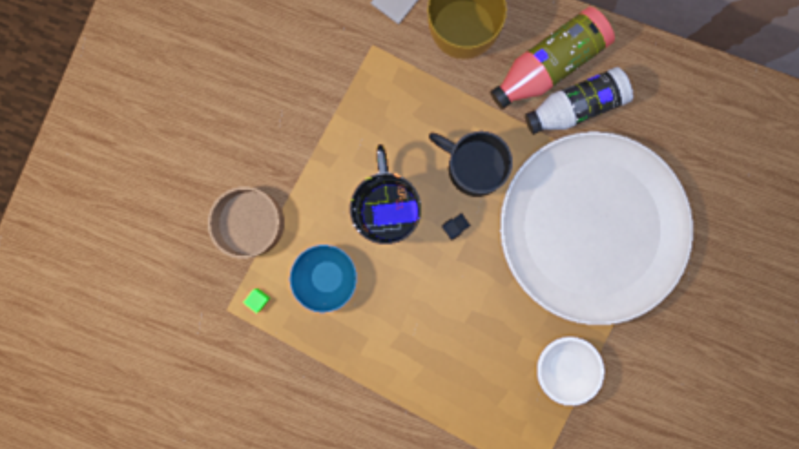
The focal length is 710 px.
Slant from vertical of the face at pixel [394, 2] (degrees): 90°
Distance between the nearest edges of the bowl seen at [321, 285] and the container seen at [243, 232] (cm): 3.6 centimeters
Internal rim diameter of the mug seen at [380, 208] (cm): 8.0 centimeters
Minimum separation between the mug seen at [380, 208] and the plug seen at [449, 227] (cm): 3.1 centimeters
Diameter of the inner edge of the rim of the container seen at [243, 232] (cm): 8.4 centimeters
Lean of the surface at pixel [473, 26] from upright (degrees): 90°
